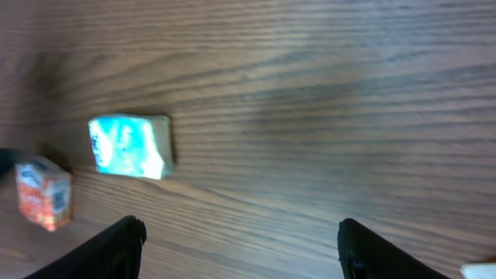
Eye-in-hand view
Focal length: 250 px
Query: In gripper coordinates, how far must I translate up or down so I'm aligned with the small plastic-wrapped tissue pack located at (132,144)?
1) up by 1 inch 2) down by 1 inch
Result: 2
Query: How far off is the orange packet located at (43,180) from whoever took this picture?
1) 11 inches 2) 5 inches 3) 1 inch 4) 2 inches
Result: 1
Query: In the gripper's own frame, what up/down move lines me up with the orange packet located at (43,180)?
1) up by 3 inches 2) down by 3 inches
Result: 2
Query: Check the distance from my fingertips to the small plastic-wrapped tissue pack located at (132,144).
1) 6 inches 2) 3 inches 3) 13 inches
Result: 1
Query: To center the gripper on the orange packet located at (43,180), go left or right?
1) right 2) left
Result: 2
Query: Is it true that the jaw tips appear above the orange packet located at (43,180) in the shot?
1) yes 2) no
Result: 2
